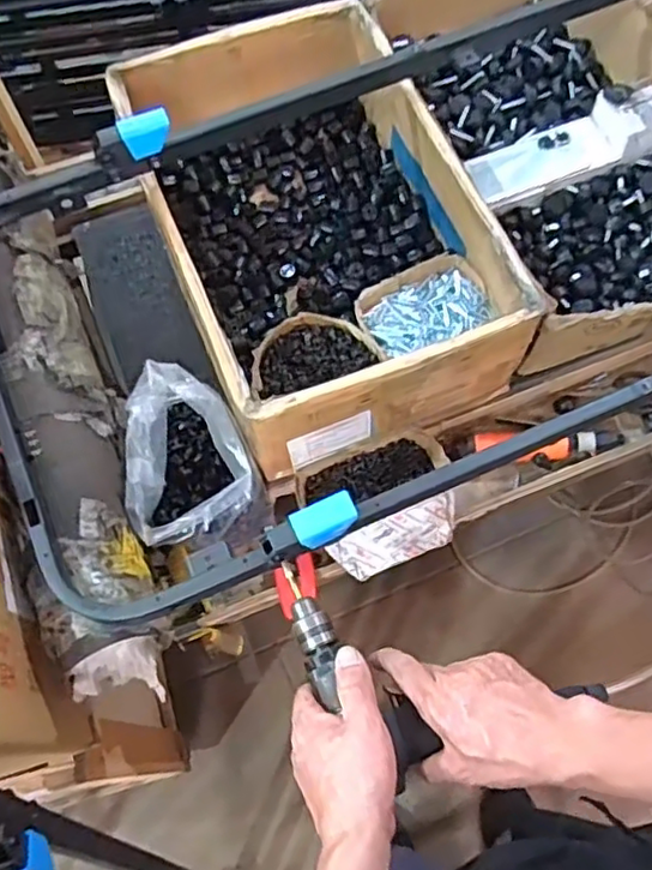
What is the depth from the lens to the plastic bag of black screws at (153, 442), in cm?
79.1
